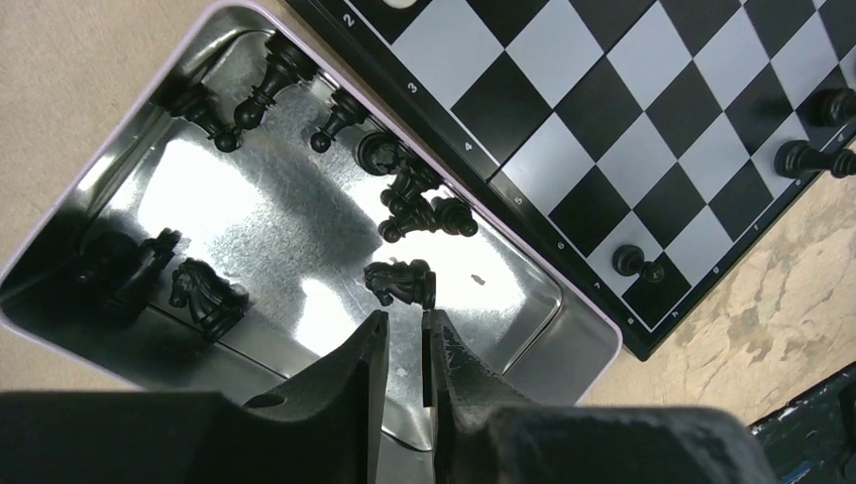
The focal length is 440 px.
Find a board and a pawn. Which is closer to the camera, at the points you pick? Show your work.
Board: pixel (611, 115), depth ≈ 18.7 cm
Pawn: pixel (348, 113), depth ≈ 15.9 cm
Depths: 15.9 < 18.7
Closer to the camera: pawn
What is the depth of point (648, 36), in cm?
18.2
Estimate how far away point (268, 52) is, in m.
0.156
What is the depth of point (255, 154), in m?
0.167
